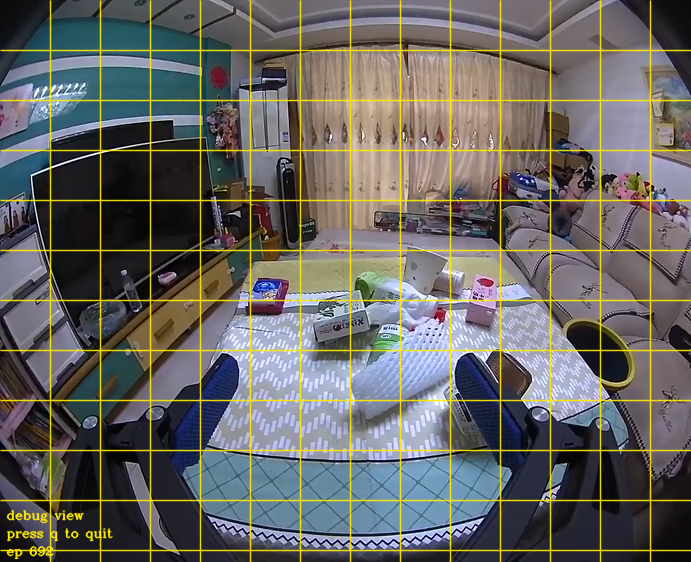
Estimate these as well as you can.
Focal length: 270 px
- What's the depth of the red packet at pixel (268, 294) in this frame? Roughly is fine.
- 49cm.
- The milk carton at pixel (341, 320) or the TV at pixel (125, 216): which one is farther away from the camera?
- The TV.
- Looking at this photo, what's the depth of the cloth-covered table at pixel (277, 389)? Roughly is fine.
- 33cm.
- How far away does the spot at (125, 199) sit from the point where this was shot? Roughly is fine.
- 115cm.
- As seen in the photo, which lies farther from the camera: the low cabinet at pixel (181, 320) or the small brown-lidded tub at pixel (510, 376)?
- The low cabinet.
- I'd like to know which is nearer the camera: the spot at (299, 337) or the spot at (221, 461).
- The spot at (221, 461).
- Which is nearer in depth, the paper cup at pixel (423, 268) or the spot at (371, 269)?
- The paper cup at pixel (423, 268).
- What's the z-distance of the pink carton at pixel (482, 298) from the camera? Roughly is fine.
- 44cm.
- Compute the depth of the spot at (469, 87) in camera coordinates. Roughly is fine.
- 208cm.
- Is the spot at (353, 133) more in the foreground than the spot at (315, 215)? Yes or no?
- Yes.
